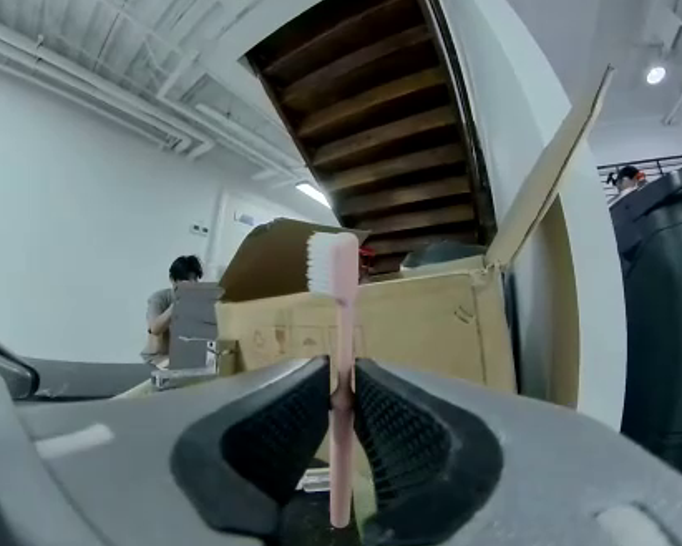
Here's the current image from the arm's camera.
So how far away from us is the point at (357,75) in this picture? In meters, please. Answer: around 1.295 m
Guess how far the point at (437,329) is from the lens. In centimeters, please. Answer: around 24.7 cm
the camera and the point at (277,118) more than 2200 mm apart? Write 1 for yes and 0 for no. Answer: 0
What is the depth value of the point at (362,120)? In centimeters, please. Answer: around 154.5 cm
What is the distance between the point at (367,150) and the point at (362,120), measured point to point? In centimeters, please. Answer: around 21.9 cm
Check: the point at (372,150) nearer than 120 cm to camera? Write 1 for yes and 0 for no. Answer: 0
